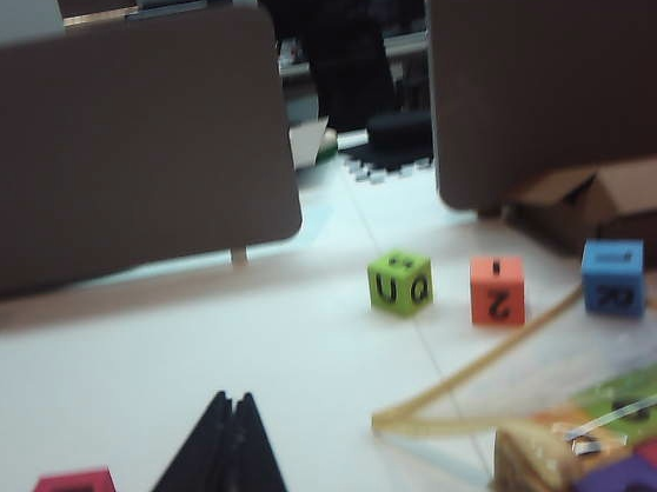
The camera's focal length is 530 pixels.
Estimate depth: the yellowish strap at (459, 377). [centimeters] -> about 47.9 centimeters
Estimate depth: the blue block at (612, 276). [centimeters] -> about 51.5 centimeters
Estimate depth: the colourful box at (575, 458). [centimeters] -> about 30.1 centimeters
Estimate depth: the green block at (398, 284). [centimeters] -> about 57.6 centimeters
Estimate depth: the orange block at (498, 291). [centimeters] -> about 53.8 centimeters
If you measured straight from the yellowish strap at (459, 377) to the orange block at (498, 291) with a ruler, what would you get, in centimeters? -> about 10.7 centimeters
